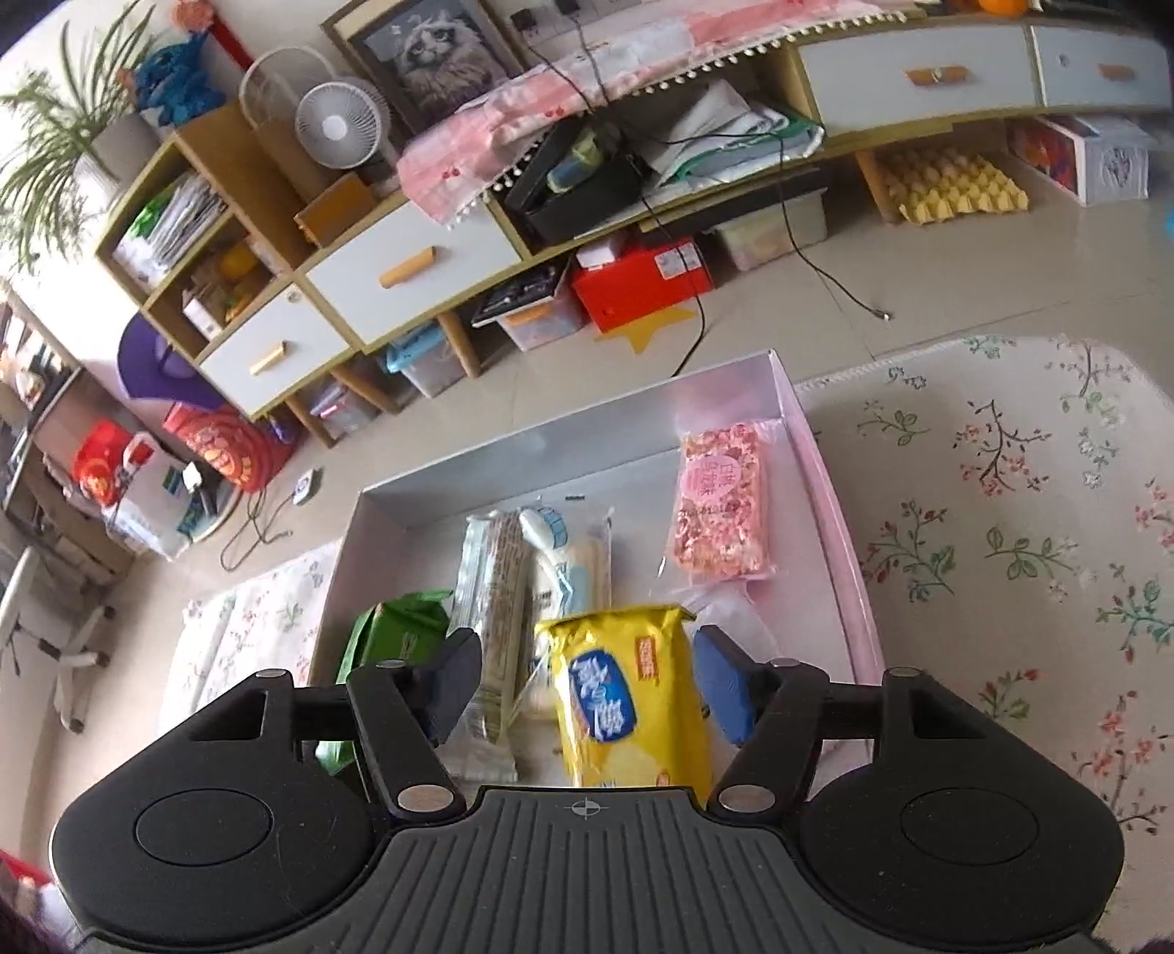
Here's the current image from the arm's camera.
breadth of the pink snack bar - 3.7 cm
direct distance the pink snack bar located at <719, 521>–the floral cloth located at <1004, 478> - 13.6 cm
